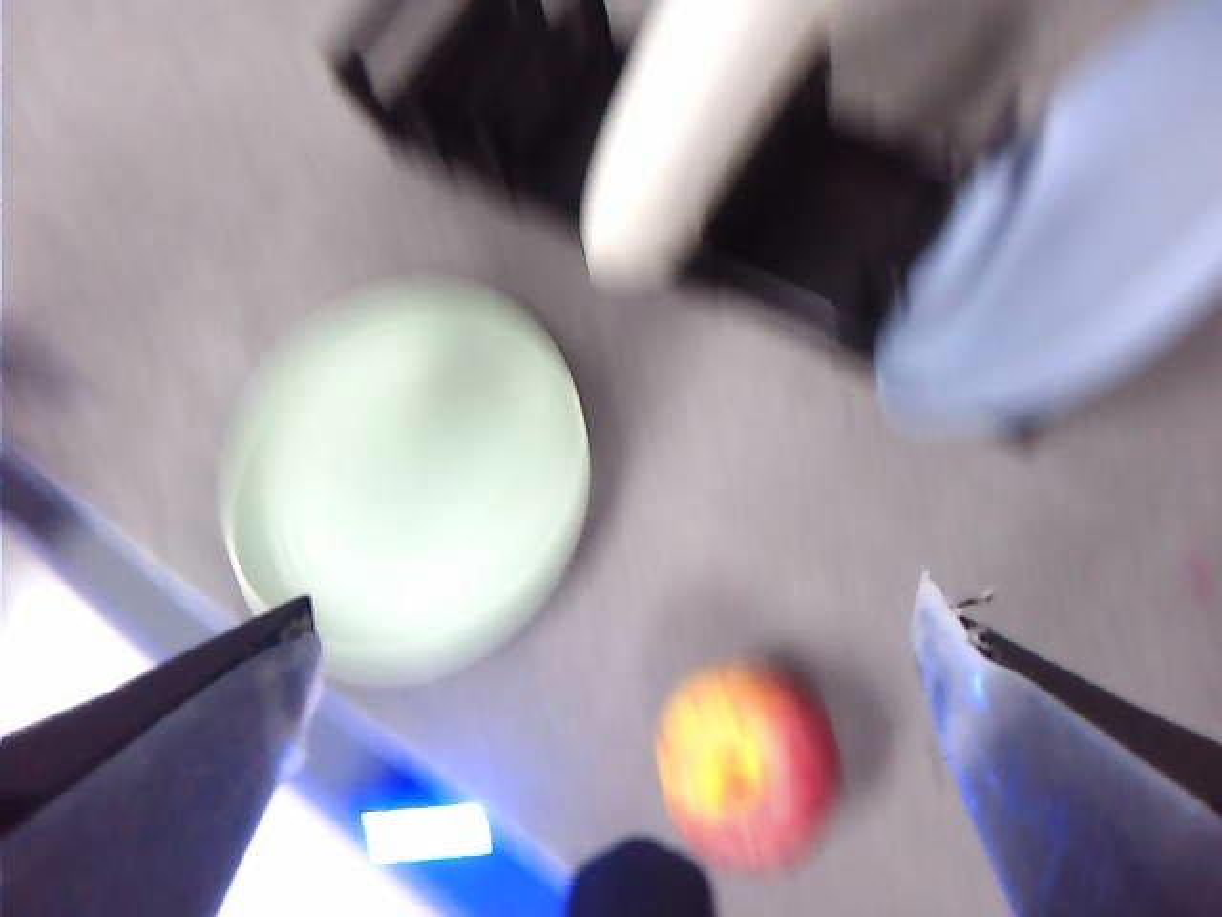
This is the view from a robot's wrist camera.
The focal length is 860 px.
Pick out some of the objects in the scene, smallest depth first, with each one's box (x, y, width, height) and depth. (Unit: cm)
1. light blue cloth: [876, 0, 346, 436]; 31.7 cm
2. red apple: [657, 663, 181, 208]; 33.9 cm
3. light green plate: [221, 279, 369, 405]; 45.3 cm

